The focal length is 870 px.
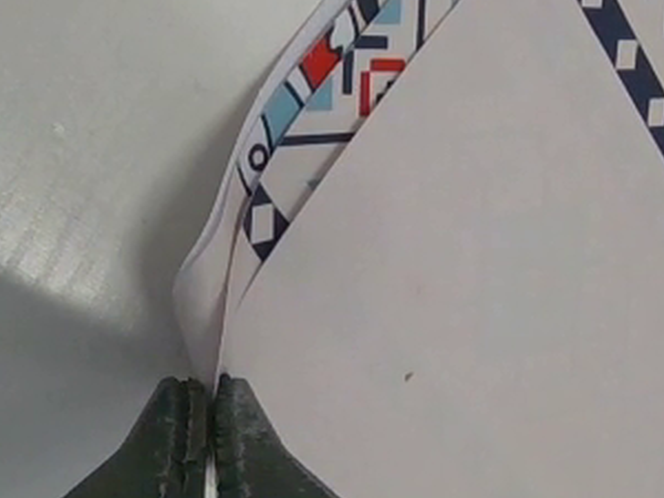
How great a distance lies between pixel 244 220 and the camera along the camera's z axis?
0.159m

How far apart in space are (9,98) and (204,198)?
0.126ft

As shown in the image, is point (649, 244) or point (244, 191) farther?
point (649, 244)

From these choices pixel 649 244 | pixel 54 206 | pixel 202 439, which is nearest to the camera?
pixel 202 439

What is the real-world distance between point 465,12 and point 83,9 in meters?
0.081

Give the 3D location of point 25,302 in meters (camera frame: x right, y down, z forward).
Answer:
(-0.050, 0.009, 0.136)

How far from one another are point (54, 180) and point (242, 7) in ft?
0.150

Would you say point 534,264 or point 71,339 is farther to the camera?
point 534,264

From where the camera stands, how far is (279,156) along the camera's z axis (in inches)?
6.37

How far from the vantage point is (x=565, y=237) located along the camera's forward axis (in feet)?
0.688

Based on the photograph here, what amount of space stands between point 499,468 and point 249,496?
131 mm

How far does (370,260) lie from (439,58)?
0.043 metres

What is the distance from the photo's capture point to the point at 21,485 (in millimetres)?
139

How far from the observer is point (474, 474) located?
0.673 ft

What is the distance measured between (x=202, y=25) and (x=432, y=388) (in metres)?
0.093

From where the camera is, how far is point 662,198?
22.7cm

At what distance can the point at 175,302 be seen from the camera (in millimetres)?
153

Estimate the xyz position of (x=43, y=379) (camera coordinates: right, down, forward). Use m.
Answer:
(-0.048, 0.022, 0.140)

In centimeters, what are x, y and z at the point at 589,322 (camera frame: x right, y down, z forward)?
(6.2, 1.8, 22.0)

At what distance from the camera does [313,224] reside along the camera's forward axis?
169 mm

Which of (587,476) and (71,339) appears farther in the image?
(587,476)

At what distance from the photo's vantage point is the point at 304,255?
168 mm

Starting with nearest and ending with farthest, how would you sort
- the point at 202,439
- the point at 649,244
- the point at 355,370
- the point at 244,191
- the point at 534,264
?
the point at 202,439 → the point at 244,191 → the point at 355,370 → the point at 534,264 → the point at 649,244
